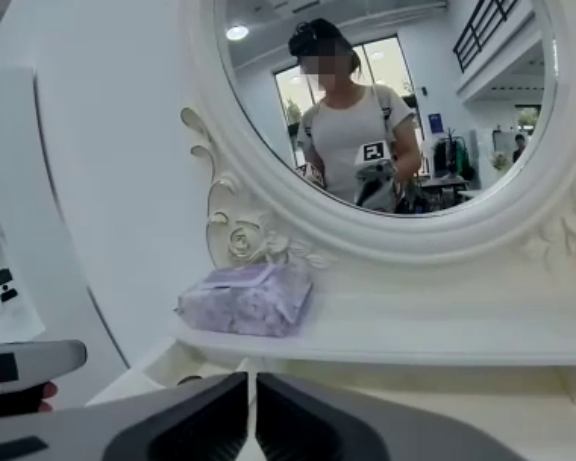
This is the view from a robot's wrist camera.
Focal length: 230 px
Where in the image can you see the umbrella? Not in frame.
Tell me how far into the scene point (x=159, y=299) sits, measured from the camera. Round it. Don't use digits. Fifty-five centimetres.
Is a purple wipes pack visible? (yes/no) Yes.
